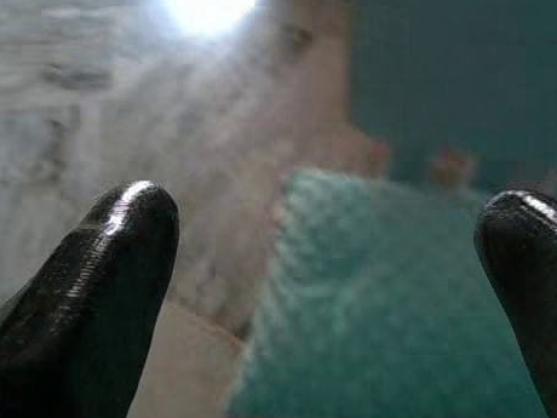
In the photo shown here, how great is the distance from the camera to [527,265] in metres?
0.086

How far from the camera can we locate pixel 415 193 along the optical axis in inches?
18.83

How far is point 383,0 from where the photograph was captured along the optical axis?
41.0 centimetres

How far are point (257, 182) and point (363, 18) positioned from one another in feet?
2.208

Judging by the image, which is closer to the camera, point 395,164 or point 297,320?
point 297,320

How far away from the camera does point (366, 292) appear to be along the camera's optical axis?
0.408 m

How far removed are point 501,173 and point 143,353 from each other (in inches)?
19.77

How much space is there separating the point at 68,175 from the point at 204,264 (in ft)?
1.242

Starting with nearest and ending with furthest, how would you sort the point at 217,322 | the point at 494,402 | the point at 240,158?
1. the point at 494,402
2. the point at 217,322
3. the point at 240,158

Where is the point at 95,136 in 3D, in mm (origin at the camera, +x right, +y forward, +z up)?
(-424, 1150, 169)

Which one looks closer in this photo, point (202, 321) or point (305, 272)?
point (305, 272)

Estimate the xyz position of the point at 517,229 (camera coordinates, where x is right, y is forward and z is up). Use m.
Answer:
(0.044, 0.090, -0.004)

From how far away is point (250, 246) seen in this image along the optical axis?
0.979 metres

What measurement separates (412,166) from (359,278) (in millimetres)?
165

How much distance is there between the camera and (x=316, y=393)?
38.0 centimetres

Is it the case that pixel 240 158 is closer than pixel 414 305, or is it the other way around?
pixel 414 305

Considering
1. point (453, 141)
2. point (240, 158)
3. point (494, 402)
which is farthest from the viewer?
point (240, 158)

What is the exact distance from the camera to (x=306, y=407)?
0.380 metres

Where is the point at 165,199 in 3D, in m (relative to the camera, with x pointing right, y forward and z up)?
(-0.020, 0.088, 0.002)

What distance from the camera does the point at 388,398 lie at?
0.374m

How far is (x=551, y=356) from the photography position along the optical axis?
3.13 inches

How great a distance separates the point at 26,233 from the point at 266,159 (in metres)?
0.512
